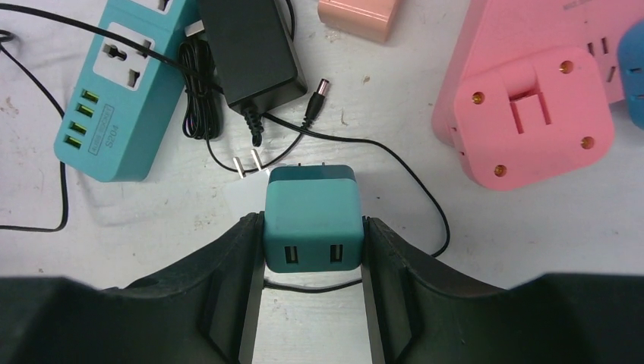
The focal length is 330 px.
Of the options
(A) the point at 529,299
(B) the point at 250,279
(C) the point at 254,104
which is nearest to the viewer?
(A) the point at 529,299

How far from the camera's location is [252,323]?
117mm

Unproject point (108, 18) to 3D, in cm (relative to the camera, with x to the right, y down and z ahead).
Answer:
(-13.0, -10.1, 20.1)

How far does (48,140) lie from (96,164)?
0.255ft

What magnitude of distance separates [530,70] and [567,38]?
0.03m

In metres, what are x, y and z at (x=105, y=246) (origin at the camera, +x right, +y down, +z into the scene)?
(-0.159, 0.048, 0.242)

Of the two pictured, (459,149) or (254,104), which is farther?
(254,104)

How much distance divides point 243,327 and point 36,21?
0.29 metres

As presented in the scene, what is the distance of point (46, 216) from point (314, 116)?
0.22m

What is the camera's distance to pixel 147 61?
0.20m

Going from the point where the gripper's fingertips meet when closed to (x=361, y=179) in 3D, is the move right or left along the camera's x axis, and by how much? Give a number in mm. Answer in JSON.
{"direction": "right", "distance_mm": 30}

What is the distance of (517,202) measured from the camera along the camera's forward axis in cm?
20.0

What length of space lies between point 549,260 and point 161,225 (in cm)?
25.6

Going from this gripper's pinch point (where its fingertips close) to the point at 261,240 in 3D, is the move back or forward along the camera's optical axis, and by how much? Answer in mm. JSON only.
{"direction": "back", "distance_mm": 20}

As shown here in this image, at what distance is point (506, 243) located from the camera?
20.2 centimetres

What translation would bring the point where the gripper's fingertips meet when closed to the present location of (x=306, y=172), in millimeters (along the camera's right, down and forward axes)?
(-3, -22, 7)

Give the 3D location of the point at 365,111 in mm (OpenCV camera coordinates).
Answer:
(29, -45, 211)

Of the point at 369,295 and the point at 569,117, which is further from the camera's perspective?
the point at 569,117

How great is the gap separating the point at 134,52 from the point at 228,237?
0.514 feet

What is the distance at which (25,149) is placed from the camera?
0.25 metres

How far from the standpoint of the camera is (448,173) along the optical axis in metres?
0.20

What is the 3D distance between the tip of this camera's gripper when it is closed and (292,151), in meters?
0.08

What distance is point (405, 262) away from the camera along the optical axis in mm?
89

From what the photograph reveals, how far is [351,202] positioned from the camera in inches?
5.43

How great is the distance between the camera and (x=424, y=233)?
0.685ft

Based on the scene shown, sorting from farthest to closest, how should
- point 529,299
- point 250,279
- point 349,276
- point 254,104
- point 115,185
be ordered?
point 115,185, point 349,276, point 254,104, point 250,279, point 529,299

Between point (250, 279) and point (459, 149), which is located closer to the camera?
point (250, 279)
